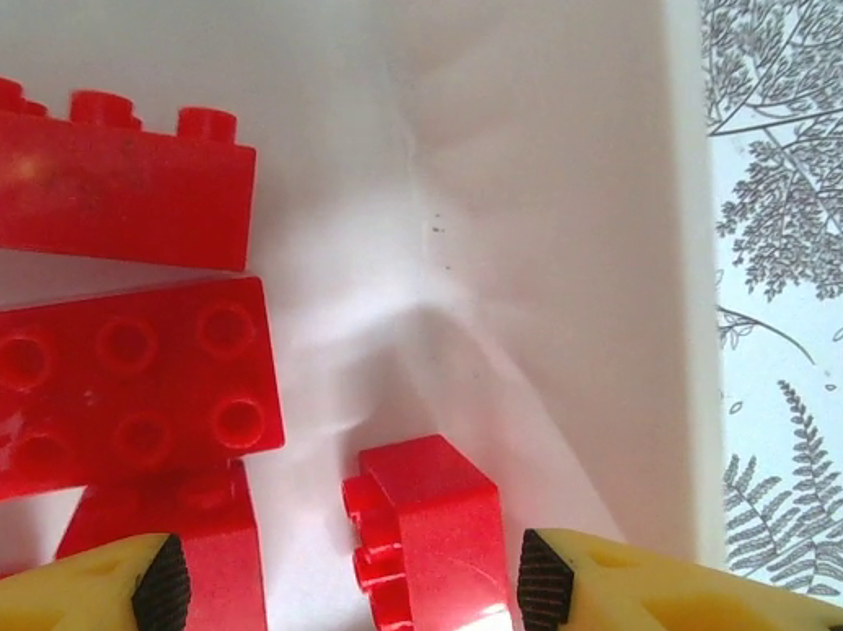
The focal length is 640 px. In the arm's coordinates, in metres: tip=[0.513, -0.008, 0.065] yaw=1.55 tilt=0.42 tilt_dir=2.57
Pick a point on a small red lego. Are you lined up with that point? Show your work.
Small red lego: pixel (429, 556)
Going straight down, the gripper lands at: (305, 467)
Error right in the image ≈ 0.017 m
Error up in the image ≈ -0.008 m
Image right, in the arm's axes = (cos(yaw), sin(yaw)) = (cos(1.55), sin(1.55)) = (0.021, 1.000)
Image up, in the arm's axes = (-sin(yaw), cos(yaw)) = (-1.000, 0.021)
Move = error right × image right + error up × image up = 0.017 × (0.021, 1.000) + (-0.008) × (-1.000, 0.021) = (0.008, 0.017) m
New position = tip + move = (0.513, -0.008) + (0.008, 0.017) = (0.521, 0.009) m
Length of the move = √(0.008² + 0.017²) = 0.019 m
Lined up (within 0.02 m)? 0.019 < 0.02, so yes
